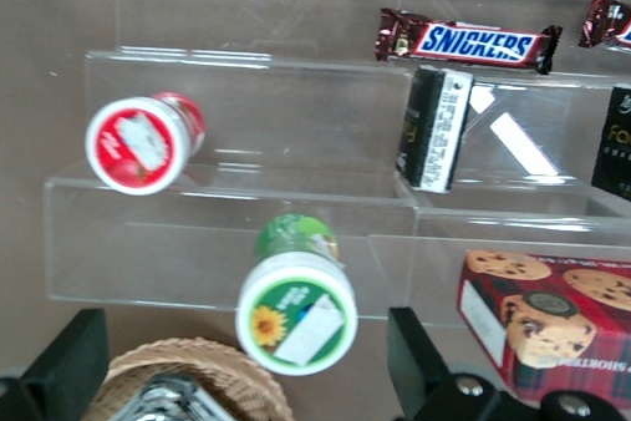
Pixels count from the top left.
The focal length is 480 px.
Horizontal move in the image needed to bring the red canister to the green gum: right.
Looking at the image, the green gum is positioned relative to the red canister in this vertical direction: down.
